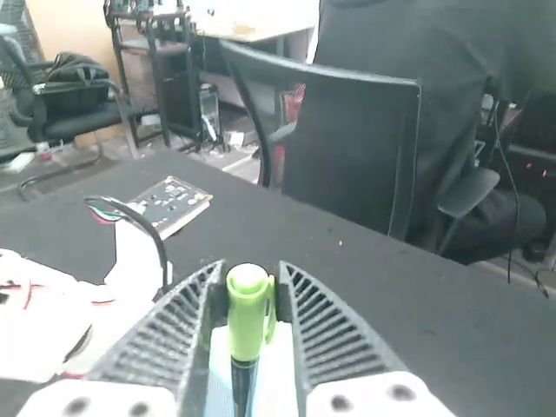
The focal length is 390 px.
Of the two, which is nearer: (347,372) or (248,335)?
(347,372)

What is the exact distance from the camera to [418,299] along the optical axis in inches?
17.50

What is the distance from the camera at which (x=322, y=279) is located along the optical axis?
0.472 m

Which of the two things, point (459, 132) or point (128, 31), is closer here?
point (459, 132)

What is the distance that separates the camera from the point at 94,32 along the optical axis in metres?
1.962

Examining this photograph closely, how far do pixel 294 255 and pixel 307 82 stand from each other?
0.360 meters

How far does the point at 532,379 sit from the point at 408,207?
397 millimetres

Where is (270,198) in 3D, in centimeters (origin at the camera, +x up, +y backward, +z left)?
(1.1, -61.3, 0.2)

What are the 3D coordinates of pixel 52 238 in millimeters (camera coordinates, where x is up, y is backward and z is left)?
(-45, -545, 303)

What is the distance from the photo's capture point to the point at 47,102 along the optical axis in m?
1.568

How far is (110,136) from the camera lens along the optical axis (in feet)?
7.449

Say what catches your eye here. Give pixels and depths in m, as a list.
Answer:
- green-capped pen [248,294]: 0.123 m

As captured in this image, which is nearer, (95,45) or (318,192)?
(318,192)

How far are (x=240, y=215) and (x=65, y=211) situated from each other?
266 mm

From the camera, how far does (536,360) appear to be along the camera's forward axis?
37.9 centimetres

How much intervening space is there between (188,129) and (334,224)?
1829 mm

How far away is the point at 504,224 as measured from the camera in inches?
36.35

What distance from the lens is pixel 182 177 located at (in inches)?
26.51
